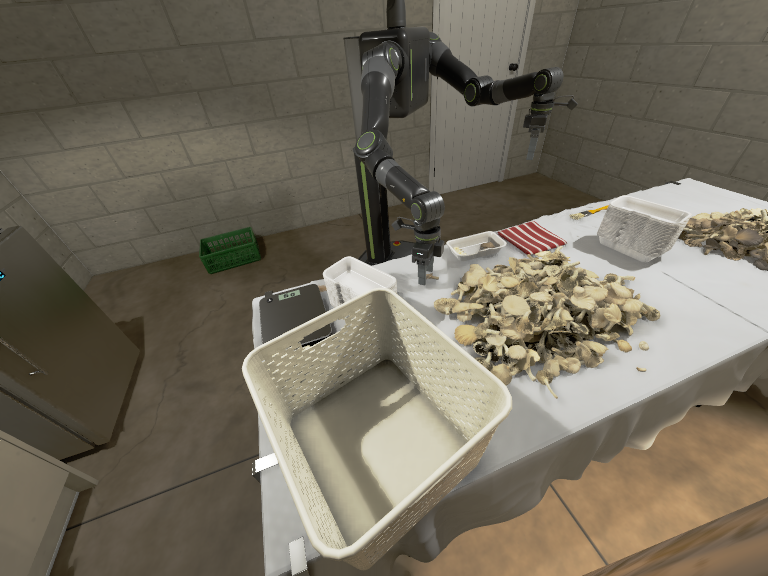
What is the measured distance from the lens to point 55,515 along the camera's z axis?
1.102m

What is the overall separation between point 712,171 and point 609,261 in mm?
2018

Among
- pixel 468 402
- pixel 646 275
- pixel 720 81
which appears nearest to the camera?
pixel 468 402

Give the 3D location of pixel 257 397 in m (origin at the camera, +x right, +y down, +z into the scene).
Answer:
(-0.173, 0.150, 0.413)

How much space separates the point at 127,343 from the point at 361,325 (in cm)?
171.0

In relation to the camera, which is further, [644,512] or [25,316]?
[25,316]

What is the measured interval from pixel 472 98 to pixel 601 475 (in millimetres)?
1504

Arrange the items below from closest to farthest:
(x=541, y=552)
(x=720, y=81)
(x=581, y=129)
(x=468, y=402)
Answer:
(x=468, y=402), (x=541, y=552), (x=720, y=81), (x=581, y=129)

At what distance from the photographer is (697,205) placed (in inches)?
43.88

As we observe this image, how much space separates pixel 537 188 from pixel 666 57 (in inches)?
47.84

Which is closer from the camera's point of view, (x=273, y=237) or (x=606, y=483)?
(x=606, y=483)

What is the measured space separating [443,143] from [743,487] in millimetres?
2793

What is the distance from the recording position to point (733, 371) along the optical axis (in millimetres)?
677

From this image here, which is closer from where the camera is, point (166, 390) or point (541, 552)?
point (541, 552)

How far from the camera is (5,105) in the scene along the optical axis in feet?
5.717

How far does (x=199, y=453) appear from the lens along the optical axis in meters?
1.298

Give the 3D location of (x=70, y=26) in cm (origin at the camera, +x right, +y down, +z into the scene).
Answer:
(-172.6, -144.0, 165.7)

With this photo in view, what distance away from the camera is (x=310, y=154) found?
8.095 feet

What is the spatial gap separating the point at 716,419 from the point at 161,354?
8.919 ft

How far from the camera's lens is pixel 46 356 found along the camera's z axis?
45.07 inches

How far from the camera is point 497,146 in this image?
303.2 cm

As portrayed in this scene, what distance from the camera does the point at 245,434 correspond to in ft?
4.419

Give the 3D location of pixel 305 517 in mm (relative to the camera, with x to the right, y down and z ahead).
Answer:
(-79, 232, 304)
